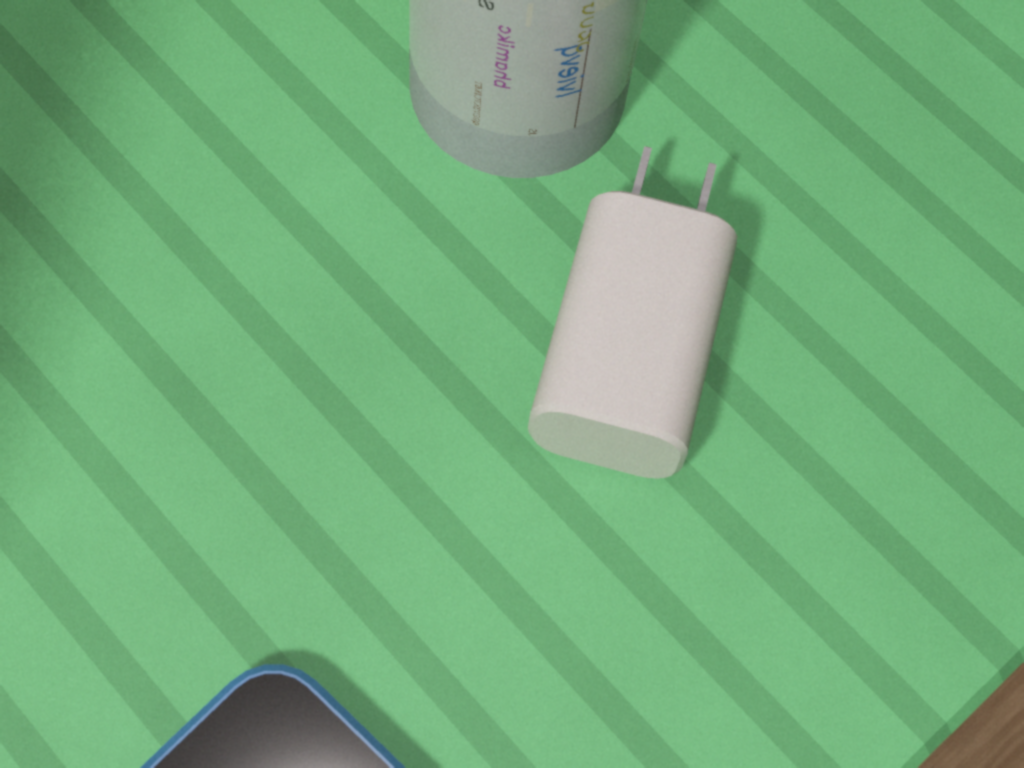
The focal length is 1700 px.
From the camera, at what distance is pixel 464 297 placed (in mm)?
323

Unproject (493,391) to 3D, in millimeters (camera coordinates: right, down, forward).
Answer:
(-3, 1, 315)

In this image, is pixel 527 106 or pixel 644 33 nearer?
pixel 527 106

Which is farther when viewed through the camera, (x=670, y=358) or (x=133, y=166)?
(x=133, y=166)

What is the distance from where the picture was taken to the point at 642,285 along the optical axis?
0.303 metres

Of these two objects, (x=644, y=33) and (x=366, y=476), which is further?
(x=644, y=33)

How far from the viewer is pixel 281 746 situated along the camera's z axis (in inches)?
10.90

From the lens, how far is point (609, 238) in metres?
0.307

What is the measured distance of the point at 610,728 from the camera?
29.0cm

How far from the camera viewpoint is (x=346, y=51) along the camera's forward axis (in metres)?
0.345

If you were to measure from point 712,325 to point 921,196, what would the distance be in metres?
0.064

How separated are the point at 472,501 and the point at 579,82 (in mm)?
79

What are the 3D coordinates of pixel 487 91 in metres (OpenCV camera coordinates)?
(-0.004, -0.053, 0.310)

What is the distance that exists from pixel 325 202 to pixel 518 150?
39 mm

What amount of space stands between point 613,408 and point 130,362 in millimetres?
91

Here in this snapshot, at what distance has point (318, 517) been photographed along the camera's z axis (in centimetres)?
30.3

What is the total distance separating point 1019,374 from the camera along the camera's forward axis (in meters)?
0.323

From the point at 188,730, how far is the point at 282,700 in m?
0.016

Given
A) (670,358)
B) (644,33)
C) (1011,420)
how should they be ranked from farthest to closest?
(644,33) → (1011,420) → (670,358)

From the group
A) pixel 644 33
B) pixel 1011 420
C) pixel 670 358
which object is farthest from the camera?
pixel 644 33

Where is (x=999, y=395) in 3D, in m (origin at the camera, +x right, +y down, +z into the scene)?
(0.092, 0.002, 0.321)

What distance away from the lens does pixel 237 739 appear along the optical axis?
277mm
